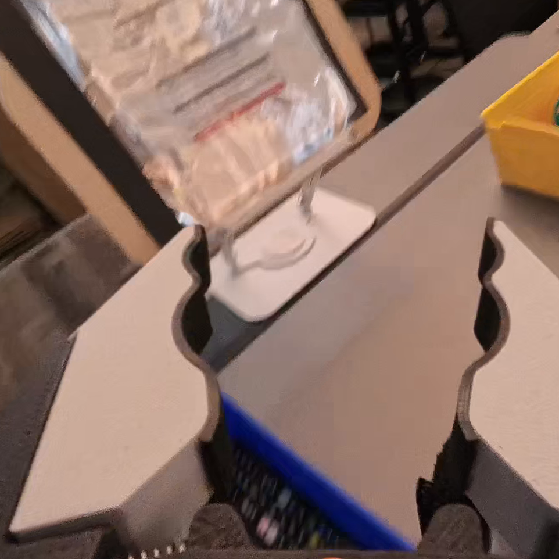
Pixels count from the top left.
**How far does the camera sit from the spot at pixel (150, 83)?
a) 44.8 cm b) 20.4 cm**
a

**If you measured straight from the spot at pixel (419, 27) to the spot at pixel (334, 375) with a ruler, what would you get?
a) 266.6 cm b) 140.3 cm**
a

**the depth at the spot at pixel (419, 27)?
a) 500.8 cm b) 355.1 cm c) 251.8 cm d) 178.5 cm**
c

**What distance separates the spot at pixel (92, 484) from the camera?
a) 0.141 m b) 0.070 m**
b

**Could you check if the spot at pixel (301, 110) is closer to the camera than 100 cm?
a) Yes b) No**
a

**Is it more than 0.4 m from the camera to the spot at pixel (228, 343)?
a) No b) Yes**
b

